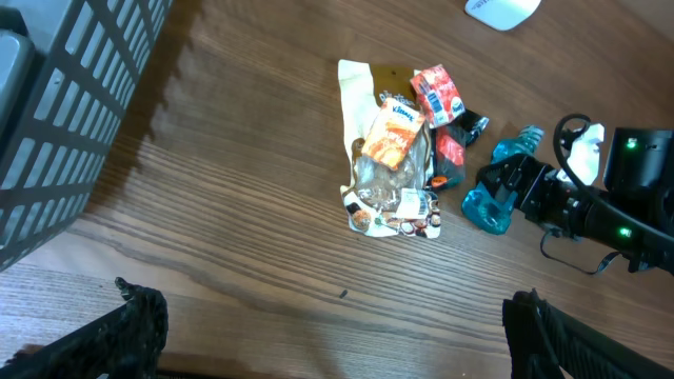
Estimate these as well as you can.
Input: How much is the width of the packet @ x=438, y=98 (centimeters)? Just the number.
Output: 5.0
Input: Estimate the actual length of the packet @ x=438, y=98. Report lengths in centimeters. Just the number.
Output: 7.4
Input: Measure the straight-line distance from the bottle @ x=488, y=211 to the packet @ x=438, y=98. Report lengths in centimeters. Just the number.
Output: 17.1
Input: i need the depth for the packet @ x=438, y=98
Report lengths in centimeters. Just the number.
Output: 43.1
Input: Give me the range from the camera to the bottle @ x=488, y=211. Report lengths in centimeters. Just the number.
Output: 47.2
